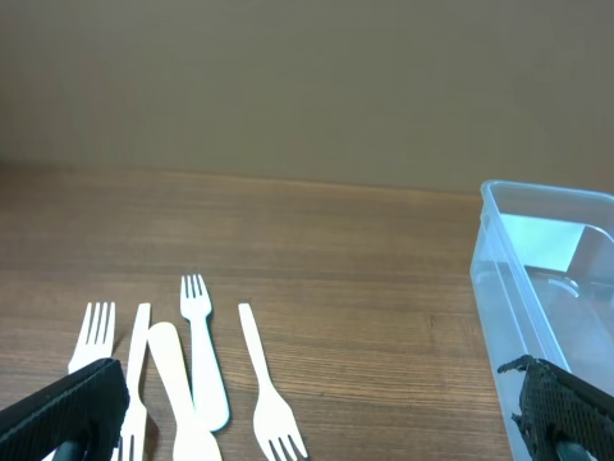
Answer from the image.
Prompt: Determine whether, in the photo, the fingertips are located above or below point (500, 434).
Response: above

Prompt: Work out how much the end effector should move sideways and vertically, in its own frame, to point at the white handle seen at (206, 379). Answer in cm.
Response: 8.4 left, then 15.1 down

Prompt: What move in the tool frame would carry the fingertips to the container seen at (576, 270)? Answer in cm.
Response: 26.0 right, then 15.3 down, then 29.7 forward

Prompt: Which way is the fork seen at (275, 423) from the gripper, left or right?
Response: left

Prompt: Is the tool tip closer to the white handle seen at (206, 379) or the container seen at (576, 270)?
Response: white handle

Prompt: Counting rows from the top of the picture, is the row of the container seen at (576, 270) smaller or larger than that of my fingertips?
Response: smaller

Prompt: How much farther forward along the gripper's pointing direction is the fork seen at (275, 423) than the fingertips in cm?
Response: 11.6

